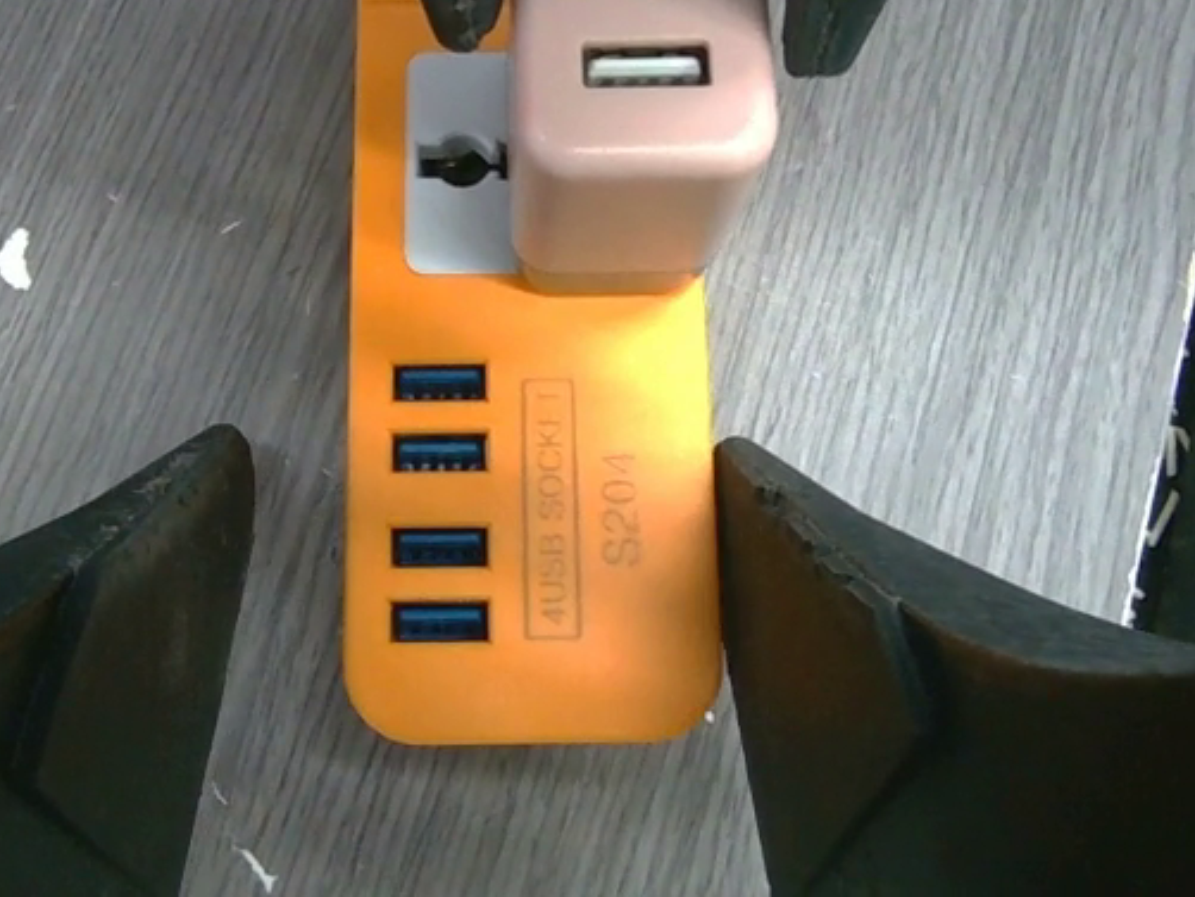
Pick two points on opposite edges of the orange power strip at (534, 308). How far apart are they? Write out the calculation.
Actual size ≈ 4.6 cm
Endpoints: (353, 308), (703, 308)
Size in the image = 703 − 353 = 350 px
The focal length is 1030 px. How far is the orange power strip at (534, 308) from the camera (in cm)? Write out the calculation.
Distance = focal length × actual size ÷ size in the image = 1030 × 4.6 ÷ 350 = 13.5 cm
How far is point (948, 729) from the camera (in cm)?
7.0
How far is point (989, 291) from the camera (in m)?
0.171
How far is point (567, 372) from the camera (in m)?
0.135
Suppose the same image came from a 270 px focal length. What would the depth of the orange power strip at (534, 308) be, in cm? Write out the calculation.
Distance = focal length × actual size ÷ size in the image = 270 × 4.6 ÷ 350 = 3.5 cm
